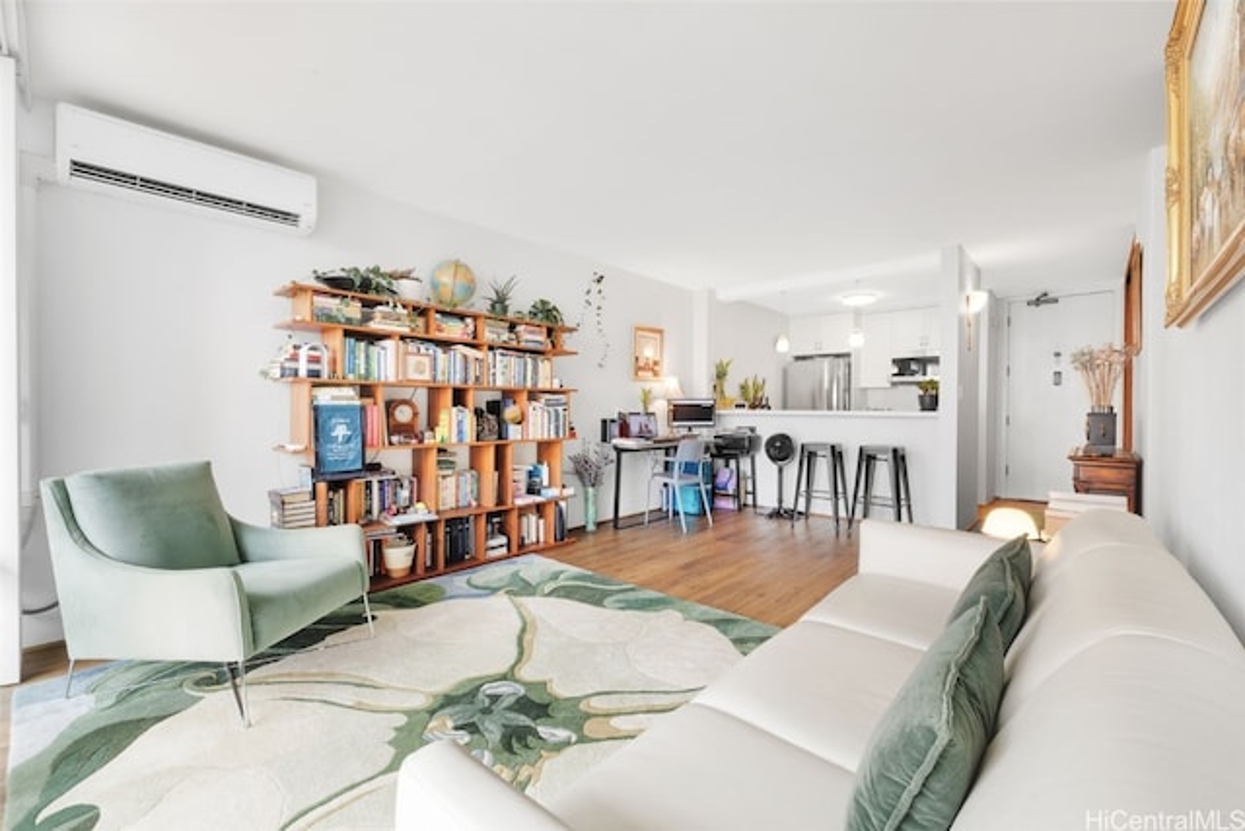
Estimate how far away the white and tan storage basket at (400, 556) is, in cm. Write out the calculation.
Edge pixels: (398, 533), (398, 578)
True span: about 27.1 cm
Apparent span = 578 - 533 = 45 px
Focal length: about 540 px
Distance = focal length * true span / apparent span = 540 * 27.1 / 45 = 325.2 cm
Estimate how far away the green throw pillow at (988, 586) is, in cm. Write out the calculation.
Edge pixels: (1023, 536), (1004, 650)
True span: about 25.4 cm
Apparent span = sqrt((1023 - 1004)^2 + (650 - 536)^2) = 116 px
Distance = focal length * true span / apparent span = 540 * 25.4 / 116 = 118.2 cm
